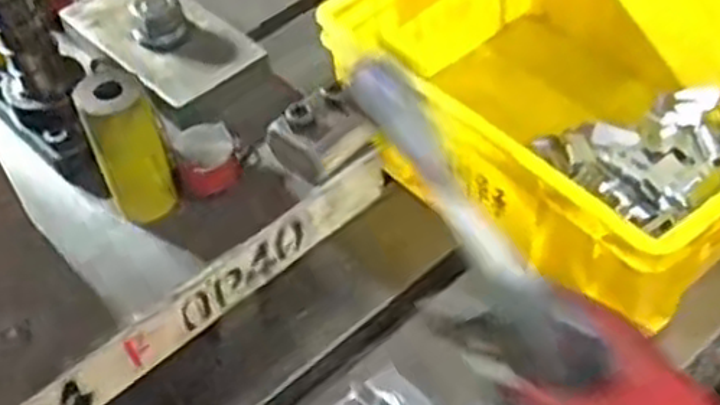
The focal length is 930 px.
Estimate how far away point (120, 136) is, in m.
0.547
